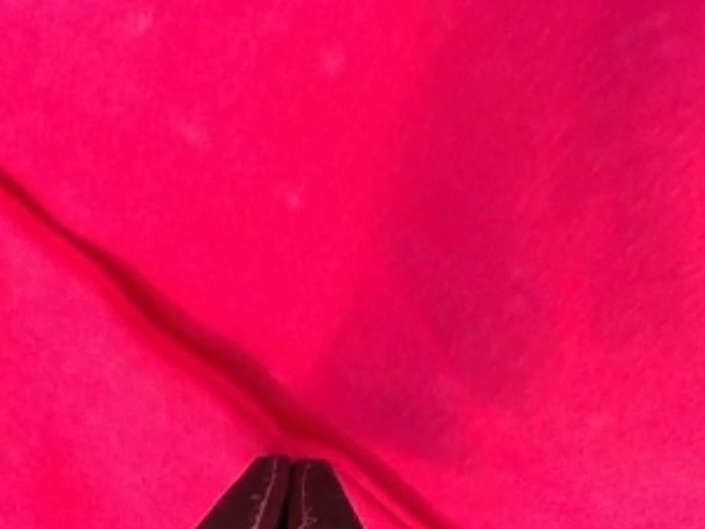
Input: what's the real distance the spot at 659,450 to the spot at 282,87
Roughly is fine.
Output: 3in
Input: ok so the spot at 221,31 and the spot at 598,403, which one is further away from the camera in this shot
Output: the spot at 598,403
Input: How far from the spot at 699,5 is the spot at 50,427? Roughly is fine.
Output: 5in
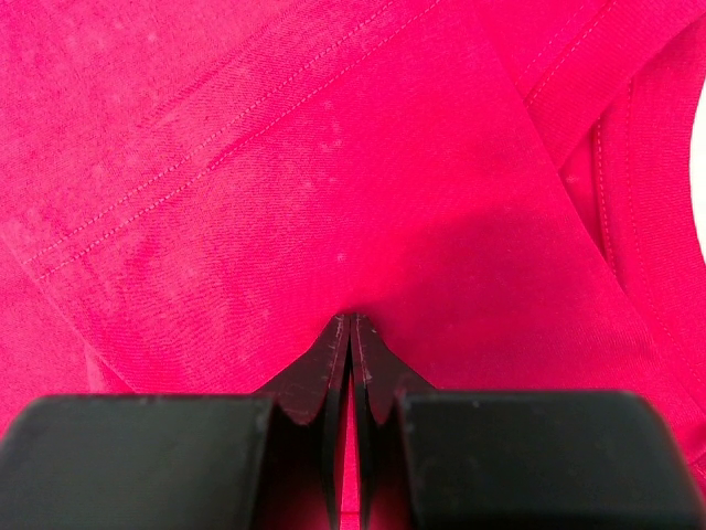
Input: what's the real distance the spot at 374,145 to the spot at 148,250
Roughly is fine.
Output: 3in
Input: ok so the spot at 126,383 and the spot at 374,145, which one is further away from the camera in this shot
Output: the spot at 126,383
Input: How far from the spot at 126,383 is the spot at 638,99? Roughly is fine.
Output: 8in
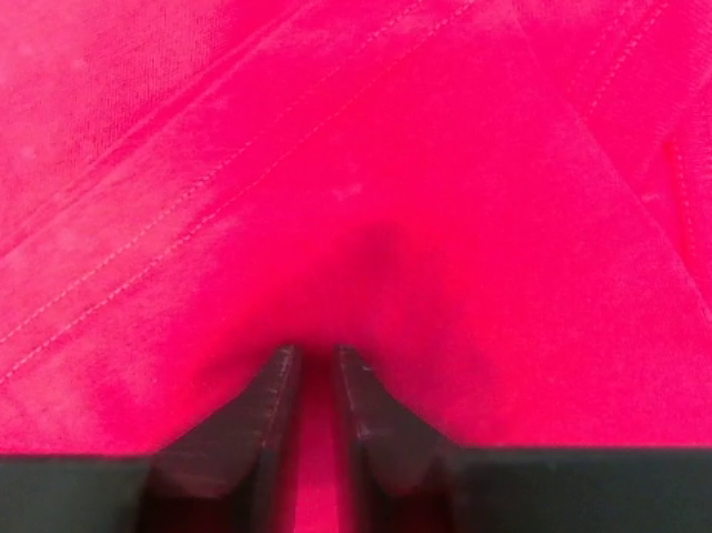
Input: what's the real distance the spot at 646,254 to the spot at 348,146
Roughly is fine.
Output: 3in
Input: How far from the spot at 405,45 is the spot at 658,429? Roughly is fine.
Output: 4in
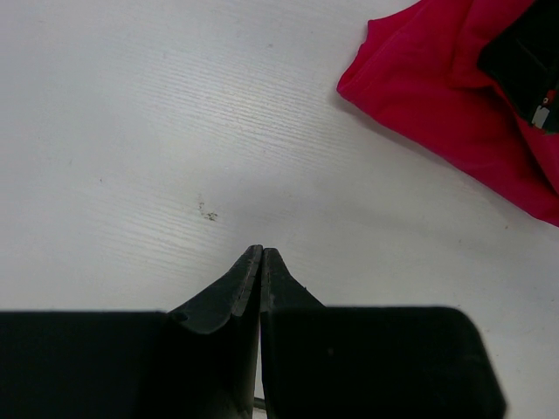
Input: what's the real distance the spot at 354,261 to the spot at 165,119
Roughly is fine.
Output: 7in
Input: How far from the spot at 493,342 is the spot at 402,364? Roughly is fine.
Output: 13in
